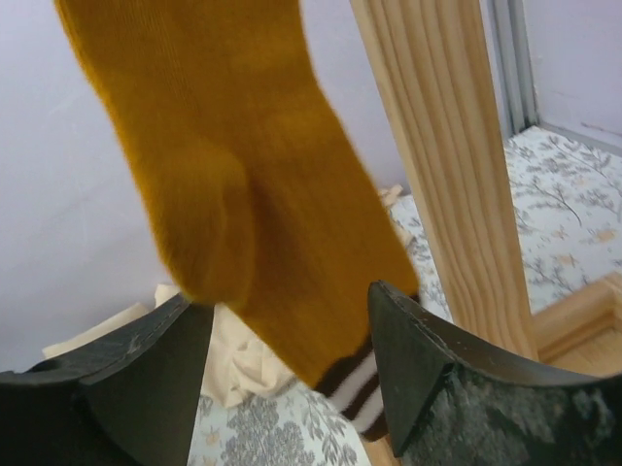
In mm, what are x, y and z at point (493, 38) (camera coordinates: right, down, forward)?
(248, -266, 585)

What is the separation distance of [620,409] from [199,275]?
0.10m

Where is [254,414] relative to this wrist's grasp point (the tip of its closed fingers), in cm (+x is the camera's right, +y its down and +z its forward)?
(-5.2, 16.7, 27.9)

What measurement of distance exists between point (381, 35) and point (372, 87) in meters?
0.42

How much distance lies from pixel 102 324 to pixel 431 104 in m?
0.52

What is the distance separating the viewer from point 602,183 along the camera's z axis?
1.576 feet

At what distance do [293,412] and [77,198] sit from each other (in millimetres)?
384

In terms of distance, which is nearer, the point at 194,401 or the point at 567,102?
the point at 194,401

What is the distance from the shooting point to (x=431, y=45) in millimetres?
177

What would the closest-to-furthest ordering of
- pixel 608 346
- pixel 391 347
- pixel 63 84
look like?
pixel 391 347
pixel 608 346
pixel 63 84

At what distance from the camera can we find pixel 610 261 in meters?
0.40

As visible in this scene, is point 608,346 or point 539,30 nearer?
point 608,346

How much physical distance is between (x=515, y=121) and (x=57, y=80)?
0.62m

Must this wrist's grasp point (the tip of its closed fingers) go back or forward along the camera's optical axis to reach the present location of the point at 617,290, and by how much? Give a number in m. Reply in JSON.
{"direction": "forward", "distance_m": 0.172}

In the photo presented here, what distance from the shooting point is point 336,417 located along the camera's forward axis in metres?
0.39

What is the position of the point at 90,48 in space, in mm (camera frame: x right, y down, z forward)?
(-58, -49, 109)

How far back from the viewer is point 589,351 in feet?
1.11

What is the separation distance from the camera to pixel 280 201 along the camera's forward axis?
14.8 cm

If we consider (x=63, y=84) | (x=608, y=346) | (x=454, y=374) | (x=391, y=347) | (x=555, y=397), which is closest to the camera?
(x=555, y=397)

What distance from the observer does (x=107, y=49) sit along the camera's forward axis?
0.11 meters

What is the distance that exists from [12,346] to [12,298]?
89 mm

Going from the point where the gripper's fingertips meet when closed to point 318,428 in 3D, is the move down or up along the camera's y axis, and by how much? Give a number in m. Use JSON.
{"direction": "down", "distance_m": 0.162}

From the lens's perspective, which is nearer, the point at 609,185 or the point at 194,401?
the point at 194,401

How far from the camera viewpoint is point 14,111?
46.8 centimetres

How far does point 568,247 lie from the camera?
43.2 centimetres

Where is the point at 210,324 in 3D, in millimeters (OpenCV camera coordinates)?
(-34, 31, 139)

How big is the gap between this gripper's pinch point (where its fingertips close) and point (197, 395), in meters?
0.05
